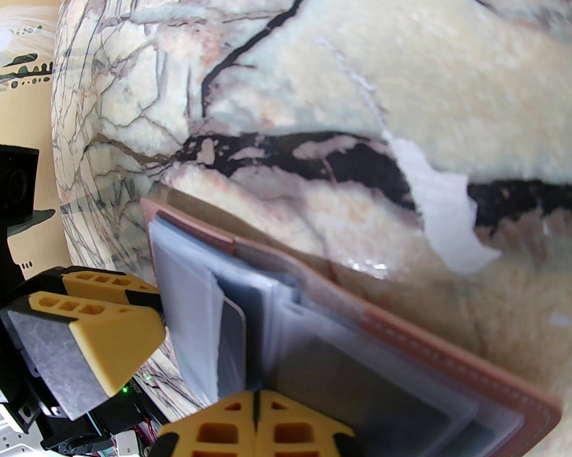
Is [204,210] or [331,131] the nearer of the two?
[331,131]

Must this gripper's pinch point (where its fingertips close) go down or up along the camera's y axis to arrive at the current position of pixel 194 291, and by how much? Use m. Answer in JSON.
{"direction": "up", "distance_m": 0.027}

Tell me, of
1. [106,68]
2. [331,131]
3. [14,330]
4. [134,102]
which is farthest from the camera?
[106,68]

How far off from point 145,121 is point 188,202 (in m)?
0.05

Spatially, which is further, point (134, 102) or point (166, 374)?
point (166, 374)

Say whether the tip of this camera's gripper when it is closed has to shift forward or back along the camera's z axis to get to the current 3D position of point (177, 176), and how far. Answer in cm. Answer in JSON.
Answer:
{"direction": "forward", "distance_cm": 2.0}

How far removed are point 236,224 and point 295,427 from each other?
0.202 ft

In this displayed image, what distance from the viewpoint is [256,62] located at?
7.0cm

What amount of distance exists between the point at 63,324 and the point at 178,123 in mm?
85

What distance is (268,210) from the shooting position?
3.18 inches

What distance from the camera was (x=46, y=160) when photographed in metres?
0.42

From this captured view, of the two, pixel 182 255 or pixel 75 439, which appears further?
pixel 75 439

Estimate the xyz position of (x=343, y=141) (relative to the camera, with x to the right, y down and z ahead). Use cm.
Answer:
(1.8, -1.9, 6.0)

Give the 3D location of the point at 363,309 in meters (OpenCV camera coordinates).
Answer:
(0.025, 0.018, 0.065)

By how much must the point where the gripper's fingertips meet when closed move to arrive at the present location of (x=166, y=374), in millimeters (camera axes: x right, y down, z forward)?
(-70, 58, 108)

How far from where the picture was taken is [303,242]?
0.07m

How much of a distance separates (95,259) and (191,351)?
19.1 cm

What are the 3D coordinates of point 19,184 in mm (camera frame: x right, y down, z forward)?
(-125, -24, 117)

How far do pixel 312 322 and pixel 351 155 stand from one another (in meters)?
0.04

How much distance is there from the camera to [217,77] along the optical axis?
0.265 feet

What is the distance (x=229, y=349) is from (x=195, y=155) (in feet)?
0.22

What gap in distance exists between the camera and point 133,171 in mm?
139

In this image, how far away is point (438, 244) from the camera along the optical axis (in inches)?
1.98

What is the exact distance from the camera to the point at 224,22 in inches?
2.86

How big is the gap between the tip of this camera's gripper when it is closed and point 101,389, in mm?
65

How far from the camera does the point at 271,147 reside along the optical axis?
7.4 centimetres

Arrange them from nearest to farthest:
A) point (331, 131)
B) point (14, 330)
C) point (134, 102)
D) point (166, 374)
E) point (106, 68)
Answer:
point (331, 131)
point (14, 330)
point (134, 102)
point (106, 68)
point (166, 374)
